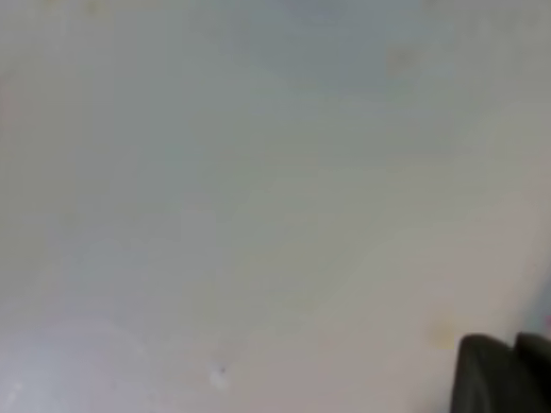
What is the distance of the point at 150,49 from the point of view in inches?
8.62

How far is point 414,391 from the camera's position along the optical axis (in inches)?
6.76

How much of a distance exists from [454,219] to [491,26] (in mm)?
64

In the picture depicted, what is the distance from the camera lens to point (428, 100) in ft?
0.575

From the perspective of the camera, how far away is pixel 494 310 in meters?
0.166

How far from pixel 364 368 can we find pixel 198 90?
12.2 centimetres

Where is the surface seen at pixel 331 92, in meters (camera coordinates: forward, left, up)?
(0.188, -0.020, 0.041)

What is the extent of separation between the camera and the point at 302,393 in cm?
18.6

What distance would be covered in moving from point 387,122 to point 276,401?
0.346ft

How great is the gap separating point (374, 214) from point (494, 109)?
50 mm

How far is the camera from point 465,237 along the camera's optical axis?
0.557 ft

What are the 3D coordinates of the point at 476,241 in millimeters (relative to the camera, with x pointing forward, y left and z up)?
(168, -62, -11)

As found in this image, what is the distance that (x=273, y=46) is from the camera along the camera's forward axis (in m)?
0.198

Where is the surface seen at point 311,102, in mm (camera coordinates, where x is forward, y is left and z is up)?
(192, -13, 38)

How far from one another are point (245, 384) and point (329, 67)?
0.120 m

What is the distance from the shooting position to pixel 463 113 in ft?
0.561

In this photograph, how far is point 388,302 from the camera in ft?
0.585

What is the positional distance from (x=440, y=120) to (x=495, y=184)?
26mm
